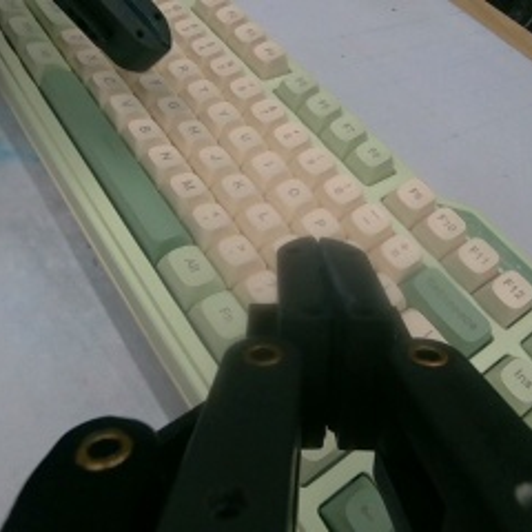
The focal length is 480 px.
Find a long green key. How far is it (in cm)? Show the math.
Location: (444, 302)
Endpoints: (412, 274), (483, 344)
Size in pixels = sqrt((483 - 412)^2 + (344 - 274)^2) = 100 px
Actual size ≈ 3.6 cm
Distance from the camera = focal length * actual size / size in pixels = 480 * 3.6 / 100 = 17.3 cm
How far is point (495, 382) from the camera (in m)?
0.169
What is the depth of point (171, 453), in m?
0.065
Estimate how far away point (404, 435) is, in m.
0.069
